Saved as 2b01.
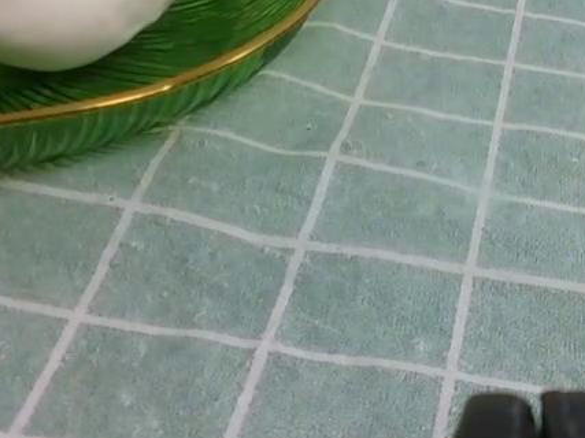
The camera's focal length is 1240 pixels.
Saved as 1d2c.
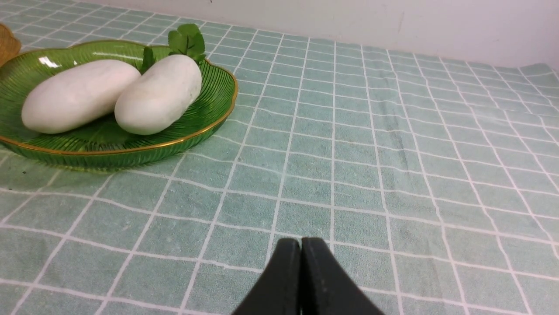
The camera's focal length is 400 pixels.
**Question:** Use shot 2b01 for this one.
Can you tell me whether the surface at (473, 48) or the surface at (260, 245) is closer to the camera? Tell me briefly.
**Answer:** Going with the surface at (260, 245).

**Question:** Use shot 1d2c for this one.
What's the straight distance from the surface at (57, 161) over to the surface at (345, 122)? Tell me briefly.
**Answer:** That's roughly 30.7 cm.

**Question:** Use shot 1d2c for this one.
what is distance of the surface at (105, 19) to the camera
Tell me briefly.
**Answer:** Roughly 66.4 cm.

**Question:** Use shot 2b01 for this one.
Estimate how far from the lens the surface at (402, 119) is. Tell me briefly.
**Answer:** Looks like 40.9 cm.

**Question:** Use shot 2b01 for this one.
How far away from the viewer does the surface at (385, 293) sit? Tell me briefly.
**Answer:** Maybe 34.1 cm.

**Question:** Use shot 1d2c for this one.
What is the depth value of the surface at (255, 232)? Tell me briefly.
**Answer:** 31.6 cm.

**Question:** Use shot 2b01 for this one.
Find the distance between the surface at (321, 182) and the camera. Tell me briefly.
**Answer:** It's about 37.8 cm away.

